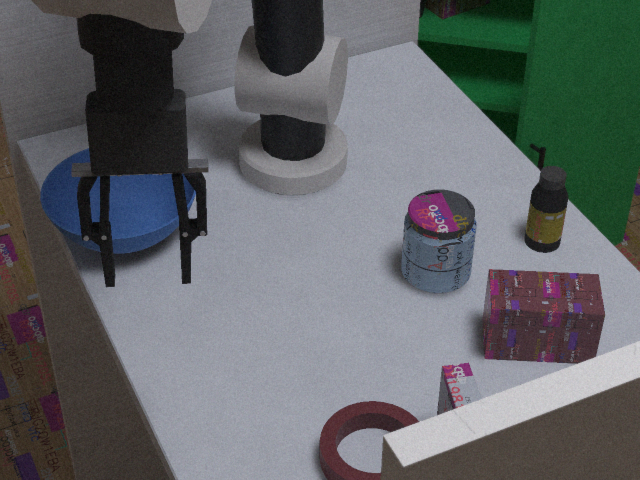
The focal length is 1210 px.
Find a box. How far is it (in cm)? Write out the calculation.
Position in the image: (542, 316)
Edges: (483, 314), (603, 319)
Span in the image = √((603 - 483)² + (319 - 314)²) = 120 px
True span ≈ 12.6 cm
Depth = focal length × true span / span in the image = 1210 × 12.6 / 120 = 127.0 cm
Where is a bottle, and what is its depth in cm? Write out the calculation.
Position in the image: (547, 211)
Edges: (529, 206), (565, 212)
Span in the image = √((565 - 529)² + (212 - 206)²) = 36 px
True span ≈ 4.3 cm
Depth = focal length × true span / span in the image = 1210 × 4.3 / 36 = 144.5 cm
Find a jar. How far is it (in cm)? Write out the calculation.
Position in the image: (438, 241)
Edges: (435, 292), (442, 189)
Span in the image = √((442 - 435)² + (292 - 189)²) = 103 px
True span ≈ 11.7 cm
Depth = focal length × true span / span in the image = 1210 × 11.7 / 103 = 137.4 cm
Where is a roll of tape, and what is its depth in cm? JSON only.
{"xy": [351, 424], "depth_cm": 123.0}
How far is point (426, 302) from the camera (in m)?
1.384
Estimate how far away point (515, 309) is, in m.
1.267
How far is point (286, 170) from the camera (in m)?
1.511
